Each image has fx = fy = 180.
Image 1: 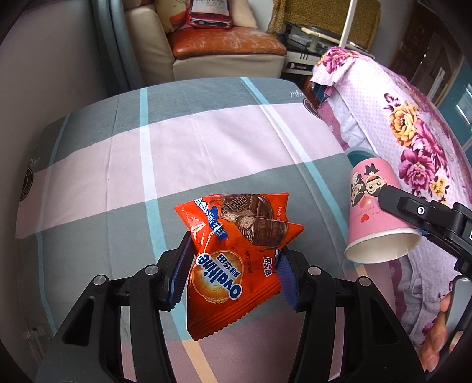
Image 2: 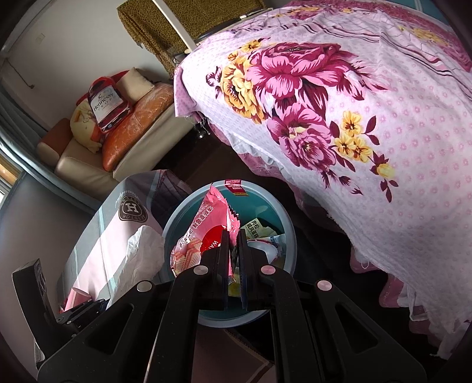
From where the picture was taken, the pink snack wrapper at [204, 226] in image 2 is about 0.13m away.
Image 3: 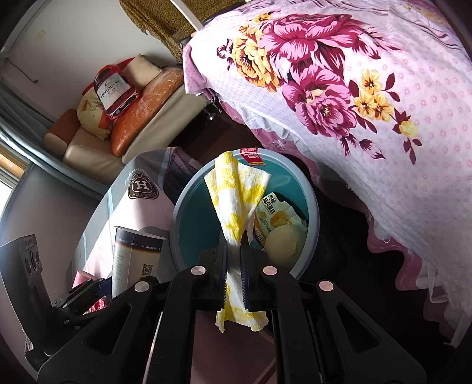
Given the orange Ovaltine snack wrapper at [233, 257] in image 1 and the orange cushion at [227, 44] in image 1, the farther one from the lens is the orange cushion.
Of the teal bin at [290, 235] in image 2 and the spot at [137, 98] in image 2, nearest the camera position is the teal bin at [290, 235] in image 2.
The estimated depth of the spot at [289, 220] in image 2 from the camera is 0.23m.
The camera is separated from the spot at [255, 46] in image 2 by 0.24m.
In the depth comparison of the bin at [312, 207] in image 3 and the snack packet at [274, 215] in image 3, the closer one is the bin.
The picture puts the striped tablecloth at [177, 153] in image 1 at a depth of 0.23m.
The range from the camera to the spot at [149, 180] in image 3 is 0.37m.
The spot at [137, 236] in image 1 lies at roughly 0.17m from the camera.
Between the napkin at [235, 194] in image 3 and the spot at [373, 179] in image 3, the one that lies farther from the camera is the spot at [373, 179] in image 3.
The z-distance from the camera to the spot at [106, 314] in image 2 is 0.04m.
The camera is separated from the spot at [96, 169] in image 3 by 0.84m.
